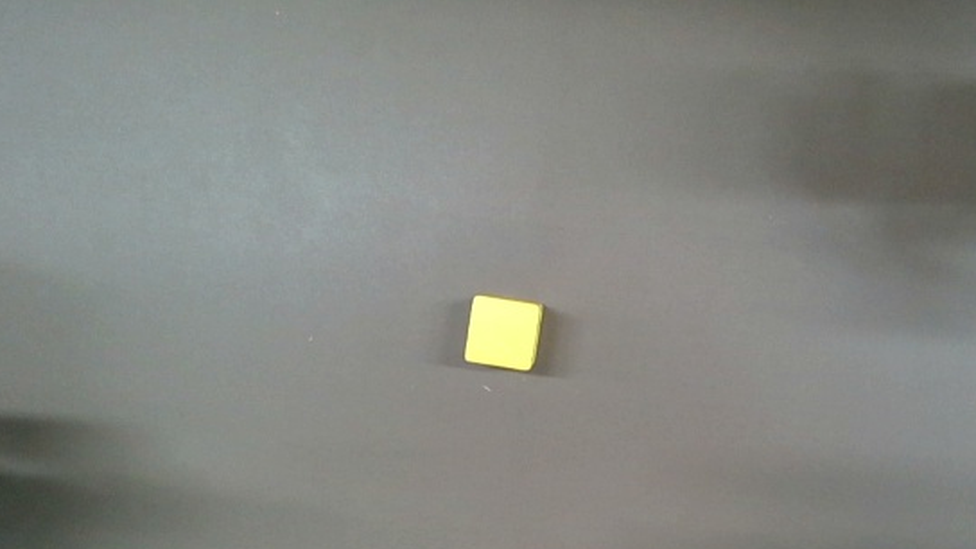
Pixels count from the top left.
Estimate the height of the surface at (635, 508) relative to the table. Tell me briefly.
The surface at (635, 508) is 0 cm above the table.
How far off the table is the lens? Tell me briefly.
The camera is 56 cm above the table.
